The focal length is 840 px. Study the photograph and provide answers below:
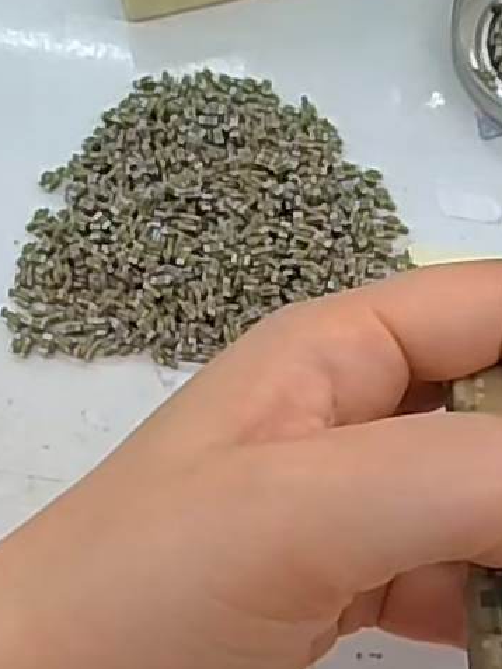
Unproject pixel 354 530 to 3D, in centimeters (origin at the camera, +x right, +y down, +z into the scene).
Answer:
(1.3, 2.5, 10.6)

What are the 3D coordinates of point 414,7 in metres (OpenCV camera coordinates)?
(0.055, -0.110, 0.298)

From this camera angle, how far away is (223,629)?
0.108 meters

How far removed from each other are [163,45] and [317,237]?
92mm

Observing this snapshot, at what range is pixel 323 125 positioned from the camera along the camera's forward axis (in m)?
0.276

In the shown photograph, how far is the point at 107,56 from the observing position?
0.957 feet

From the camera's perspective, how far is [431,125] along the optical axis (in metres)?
0.281

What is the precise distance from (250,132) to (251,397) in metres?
0.157

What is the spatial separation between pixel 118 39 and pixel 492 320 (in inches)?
7.56

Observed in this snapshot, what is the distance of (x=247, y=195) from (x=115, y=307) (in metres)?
0.053

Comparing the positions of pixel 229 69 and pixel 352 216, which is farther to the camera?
pixel 229 69

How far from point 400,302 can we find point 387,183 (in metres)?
0.126

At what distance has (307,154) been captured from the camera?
270mm

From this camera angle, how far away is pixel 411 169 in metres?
0.273

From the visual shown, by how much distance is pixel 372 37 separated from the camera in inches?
11.65

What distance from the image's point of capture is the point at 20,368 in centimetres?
24.8

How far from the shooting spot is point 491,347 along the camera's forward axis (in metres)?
0.155

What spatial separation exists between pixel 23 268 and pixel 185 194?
0.054 meters

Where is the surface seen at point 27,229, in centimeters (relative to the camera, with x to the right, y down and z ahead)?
(-6.9, -3.2, 26.5)
